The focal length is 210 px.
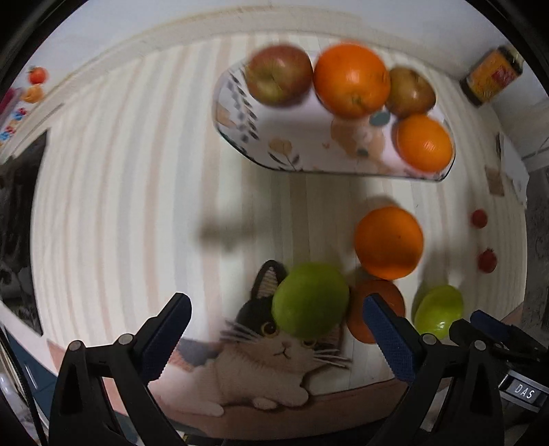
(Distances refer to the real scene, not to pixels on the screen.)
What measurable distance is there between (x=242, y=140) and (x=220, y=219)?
7.1 centimetres

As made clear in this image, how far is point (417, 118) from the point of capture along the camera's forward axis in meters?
0.142

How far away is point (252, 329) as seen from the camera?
17.4cm

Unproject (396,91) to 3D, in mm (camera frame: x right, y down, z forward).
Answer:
(121, -141, 148)

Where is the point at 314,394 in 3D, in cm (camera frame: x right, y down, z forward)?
(4.0, 16.8, 17.0)

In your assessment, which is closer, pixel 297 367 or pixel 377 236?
pixel 377 236

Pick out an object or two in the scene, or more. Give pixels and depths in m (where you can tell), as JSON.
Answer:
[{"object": "green apple", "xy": [310, 299], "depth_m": 0.132}, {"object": "orange", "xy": [388, 243], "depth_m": 0.138}, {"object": "striped countertop", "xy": [120, 205], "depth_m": 0.179}, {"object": "oval dish", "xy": [308, 158], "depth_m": 0.172}, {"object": "brownish-orange fruit", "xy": [358, 314]}]

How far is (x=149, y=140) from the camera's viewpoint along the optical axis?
0.185m

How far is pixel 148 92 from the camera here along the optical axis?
0.189m

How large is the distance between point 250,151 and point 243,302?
129 millimetres

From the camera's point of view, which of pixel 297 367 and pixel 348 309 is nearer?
pixel 348 309

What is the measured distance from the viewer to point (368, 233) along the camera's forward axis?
0.148 metres

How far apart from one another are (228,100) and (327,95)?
0.092 m

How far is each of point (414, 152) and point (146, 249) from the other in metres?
0.268

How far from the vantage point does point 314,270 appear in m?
0.144

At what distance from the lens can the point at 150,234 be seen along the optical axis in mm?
178

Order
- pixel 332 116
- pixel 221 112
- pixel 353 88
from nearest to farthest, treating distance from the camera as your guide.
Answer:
pixel 353 88
pixel 221 112
pixel 332 116

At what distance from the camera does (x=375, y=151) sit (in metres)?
0.182
